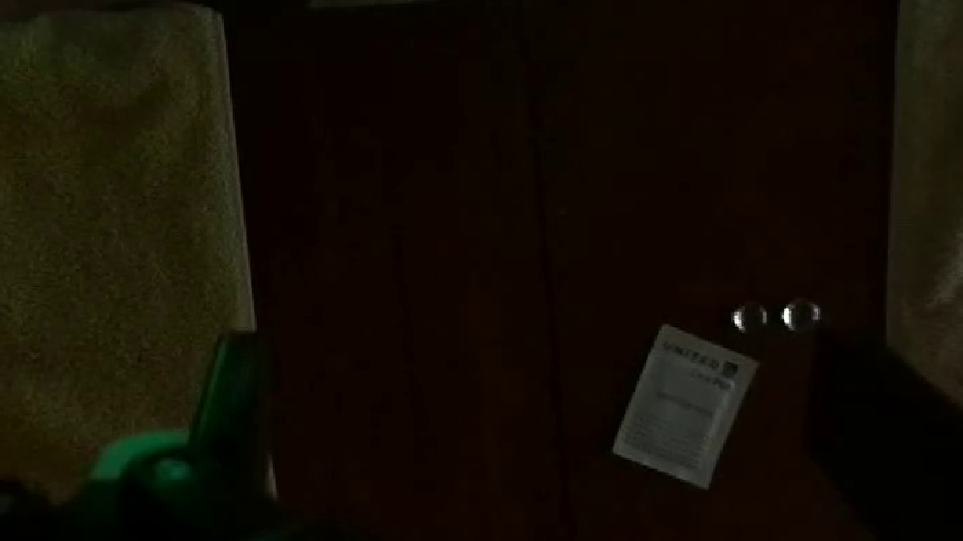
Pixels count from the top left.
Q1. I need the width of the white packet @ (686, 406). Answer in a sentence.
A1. The span of the white packet @ (686, 406) from edge to edge is 5.8 centimetres.

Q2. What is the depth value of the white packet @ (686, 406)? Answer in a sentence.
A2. The white packet @ (686, 406) appears at a camera distance of 55.9 centimetres.

